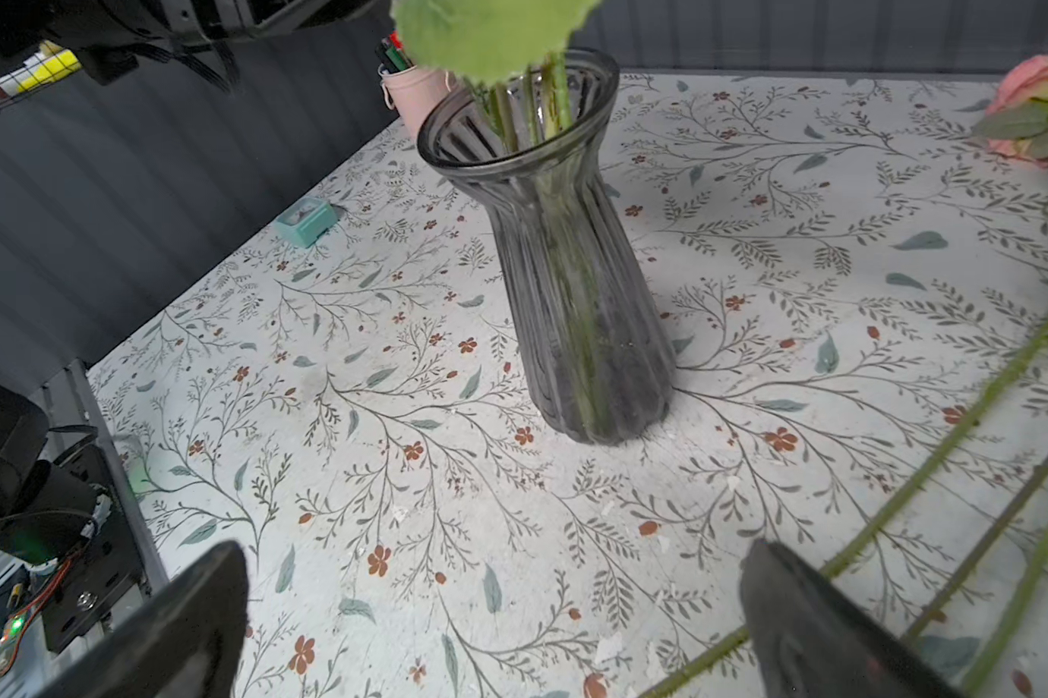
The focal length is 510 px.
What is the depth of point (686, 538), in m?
0.288
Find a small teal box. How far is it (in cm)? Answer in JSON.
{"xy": [306, 221], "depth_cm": 65.9}
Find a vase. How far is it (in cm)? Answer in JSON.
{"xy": [584, 312], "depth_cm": 27.8}
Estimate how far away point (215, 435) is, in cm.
48.2
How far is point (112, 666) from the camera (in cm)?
6.0
